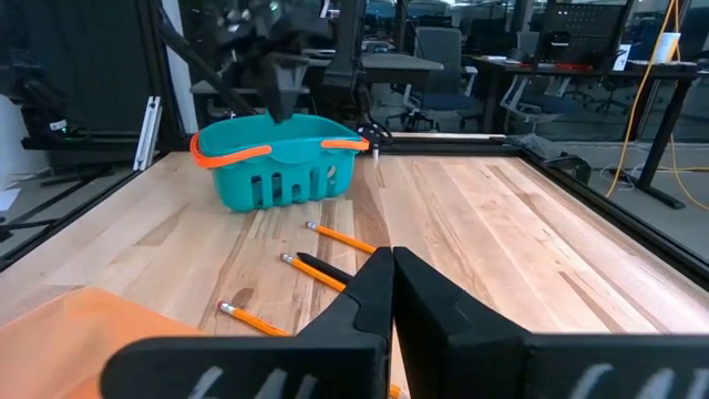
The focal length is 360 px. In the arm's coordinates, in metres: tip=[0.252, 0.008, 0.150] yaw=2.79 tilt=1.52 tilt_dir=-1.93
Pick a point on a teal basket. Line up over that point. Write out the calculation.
Teal basket: pixel (281, 166)
Going straight down, the gripper lands: below the picture
Offset right in the picture ≈ -0.108 m
Offset up in the picture ≈ 0.349 m
Picture right, in the arm's axes = (cos(yaw), sin(yaw)) = (cos(2.79), sin(2.79)) = (-0.939, 0.344)
Picture up, in the arm's axes = (-sin(yaw), cos(yaw)) = (-0.344, -0.939)
Move = offset right * picture right + offset up * picture up = -0.108 * (-0.939, 0.344) + 0.349 * (-0.344, -0.939) = (-0.019, -0.365) m
Goal = tip + move = (0.252, 0.008) + (-0.019, -0.365) = (0.233, -0.357) m
Distance to move = sqrt((-0.019)^2 + (-0.365)^2) = 0.365 m
Already lined up (within 0.02 m)? 0.365 >= 0.02, so no
